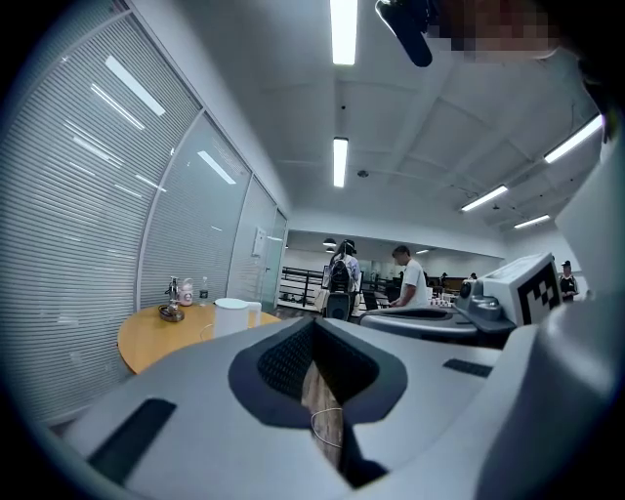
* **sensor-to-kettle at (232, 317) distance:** 1.6 ft.
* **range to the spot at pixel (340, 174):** 7.9 ft.
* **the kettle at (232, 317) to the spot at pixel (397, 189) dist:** 15.1 ft.
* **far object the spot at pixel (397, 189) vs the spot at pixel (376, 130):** The spot at pixel (397, 189).
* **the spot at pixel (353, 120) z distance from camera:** 6.6 ft.
